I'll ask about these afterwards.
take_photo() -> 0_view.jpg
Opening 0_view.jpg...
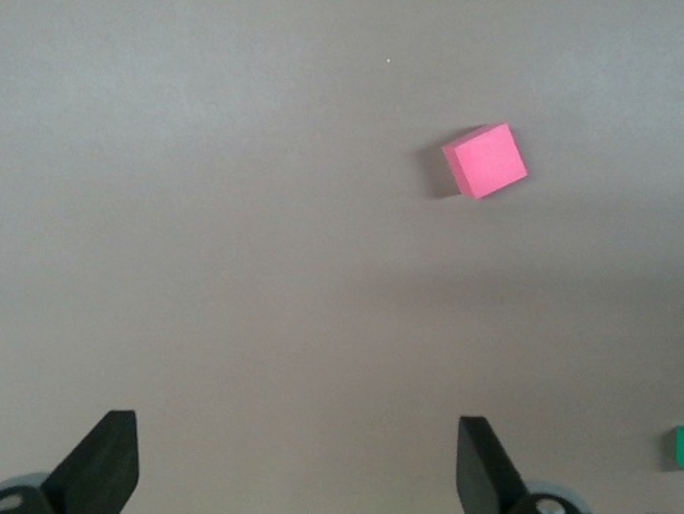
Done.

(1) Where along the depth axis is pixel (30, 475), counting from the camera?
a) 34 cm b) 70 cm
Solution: b)
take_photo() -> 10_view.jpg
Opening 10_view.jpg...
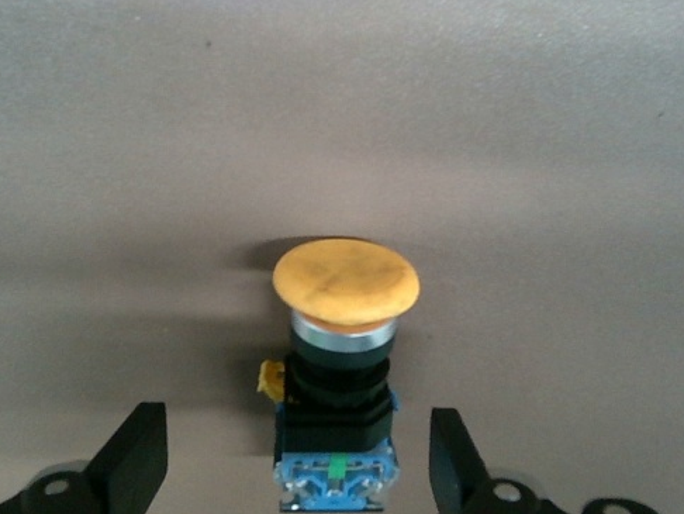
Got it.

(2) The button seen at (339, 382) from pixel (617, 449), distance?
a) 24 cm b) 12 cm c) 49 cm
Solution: b)
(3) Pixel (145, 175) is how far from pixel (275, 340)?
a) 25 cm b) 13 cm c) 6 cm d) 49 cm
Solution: c)
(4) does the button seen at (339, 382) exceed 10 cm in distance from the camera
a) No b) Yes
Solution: b)
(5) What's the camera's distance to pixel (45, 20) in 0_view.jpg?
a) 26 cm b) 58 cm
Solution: b)
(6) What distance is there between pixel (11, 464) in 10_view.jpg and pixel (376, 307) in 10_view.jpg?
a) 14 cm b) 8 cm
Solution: a)
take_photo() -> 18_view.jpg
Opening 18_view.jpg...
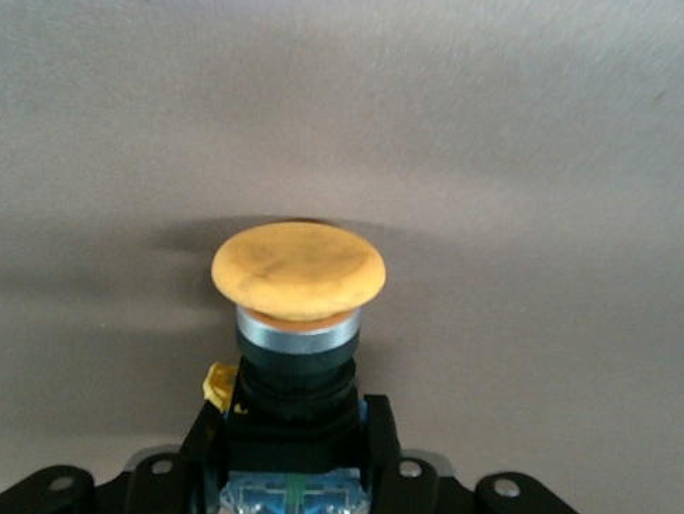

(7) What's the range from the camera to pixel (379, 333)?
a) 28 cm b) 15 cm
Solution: b)
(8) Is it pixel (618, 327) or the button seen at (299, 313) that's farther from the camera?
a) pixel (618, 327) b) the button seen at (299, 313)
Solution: a)
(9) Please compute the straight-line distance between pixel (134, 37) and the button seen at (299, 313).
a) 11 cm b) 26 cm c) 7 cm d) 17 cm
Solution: c)
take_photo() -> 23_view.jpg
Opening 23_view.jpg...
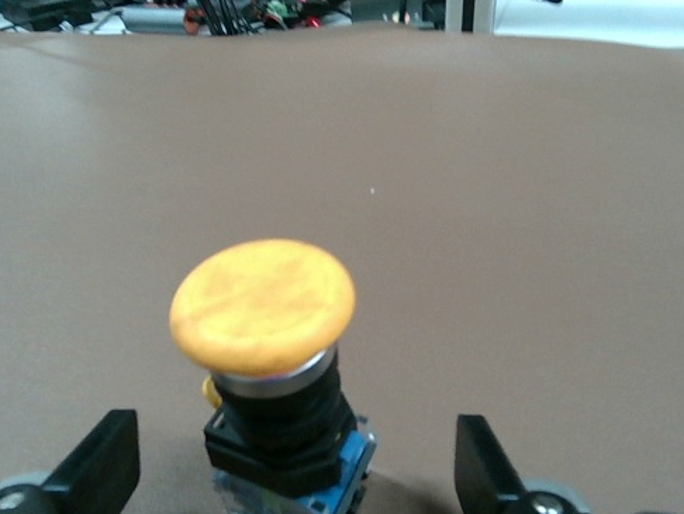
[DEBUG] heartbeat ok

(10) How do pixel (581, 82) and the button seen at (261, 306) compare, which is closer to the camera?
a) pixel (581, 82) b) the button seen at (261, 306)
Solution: b)
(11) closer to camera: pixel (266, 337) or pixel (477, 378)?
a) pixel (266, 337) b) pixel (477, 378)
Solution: a)
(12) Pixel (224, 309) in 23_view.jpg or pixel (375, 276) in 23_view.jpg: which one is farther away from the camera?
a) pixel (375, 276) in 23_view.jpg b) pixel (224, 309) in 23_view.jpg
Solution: a)
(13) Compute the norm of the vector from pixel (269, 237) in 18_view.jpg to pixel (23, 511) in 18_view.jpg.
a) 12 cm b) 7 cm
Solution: b)
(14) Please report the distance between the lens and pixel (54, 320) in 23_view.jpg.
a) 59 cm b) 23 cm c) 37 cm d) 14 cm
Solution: b)
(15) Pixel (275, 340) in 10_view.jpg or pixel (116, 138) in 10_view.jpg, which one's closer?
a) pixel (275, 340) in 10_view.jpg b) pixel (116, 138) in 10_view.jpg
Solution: b)
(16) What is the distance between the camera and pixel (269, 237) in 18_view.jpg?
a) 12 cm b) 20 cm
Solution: a)
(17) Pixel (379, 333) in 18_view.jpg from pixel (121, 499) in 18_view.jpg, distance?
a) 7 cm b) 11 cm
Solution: a)
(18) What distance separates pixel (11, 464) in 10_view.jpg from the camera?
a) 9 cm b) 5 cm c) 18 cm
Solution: c)
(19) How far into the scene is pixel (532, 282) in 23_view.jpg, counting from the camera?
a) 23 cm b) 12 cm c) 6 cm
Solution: a)
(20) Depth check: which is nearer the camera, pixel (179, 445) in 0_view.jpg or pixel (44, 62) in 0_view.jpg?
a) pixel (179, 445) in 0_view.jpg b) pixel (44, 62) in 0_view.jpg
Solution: b)
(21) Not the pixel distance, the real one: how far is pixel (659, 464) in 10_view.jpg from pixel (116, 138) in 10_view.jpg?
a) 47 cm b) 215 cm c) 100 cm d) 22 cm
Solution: d)
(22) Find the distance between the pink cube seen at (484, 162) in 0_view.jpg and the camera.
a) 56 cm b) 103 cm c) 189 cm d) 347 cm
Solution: a)
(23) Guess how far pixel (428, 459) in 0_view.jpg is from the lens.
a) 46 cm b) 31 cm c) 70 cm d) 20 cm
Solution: c)
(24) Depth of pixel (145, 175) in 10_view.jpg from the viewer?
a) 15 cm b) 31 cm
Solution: a)
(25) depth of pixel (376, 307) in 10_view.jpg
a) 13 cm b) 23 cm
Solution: a)
